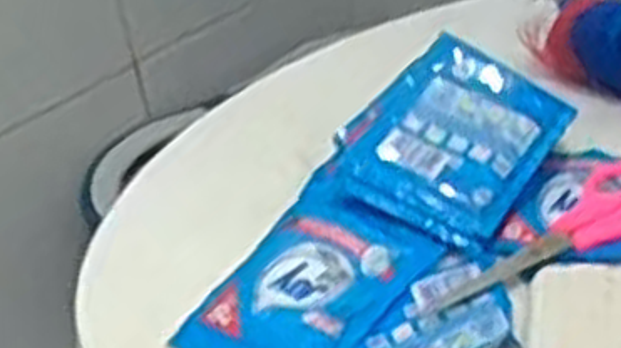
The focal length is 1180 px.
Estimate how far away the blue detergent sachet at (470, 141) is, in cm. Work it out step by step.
Opposite edges: (499, 61), (398, 220)
Real size ≈ 9.1 cm
Size in the image = √((499 - 398)² + (220 - 61)²) = 188 px
Distance from the camera = focal length × real size / size in the image = 1180 × 9.1 / 188 = 57.1 cm
